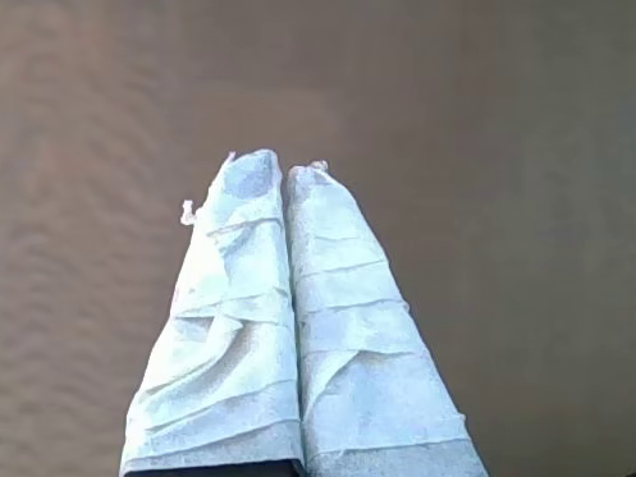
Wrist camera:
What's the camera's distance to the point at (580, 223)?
Approx. 72.5 cm.

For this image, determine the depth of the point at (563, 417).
Approx. 70.0 cm.

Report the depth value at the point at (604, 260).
Approx. 72.3 cm.

